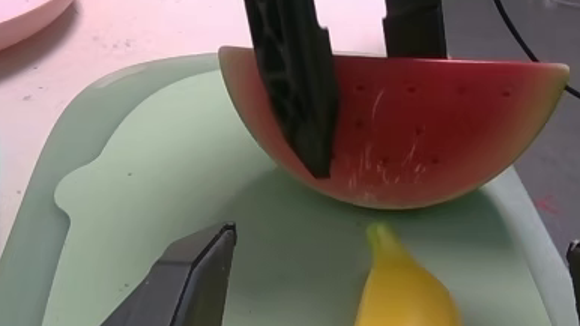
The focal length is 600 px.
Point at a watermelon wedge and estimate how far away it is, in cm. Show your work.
Pixel: (428, 128)
Opposite edges: (386, 208), (394, 58)
Size in the image = sqrt((394 - 386)**2 + (208 - 58)**2) = 150 px
Real size ~ 6.2 cm
Depth = focal length * real size / size in the image = 600 * 6.2 / 150 = 24.8 cm
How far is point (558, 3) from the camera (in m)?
2.221
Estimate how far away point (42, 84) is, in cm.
31.8
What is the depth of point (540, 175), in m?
1.491
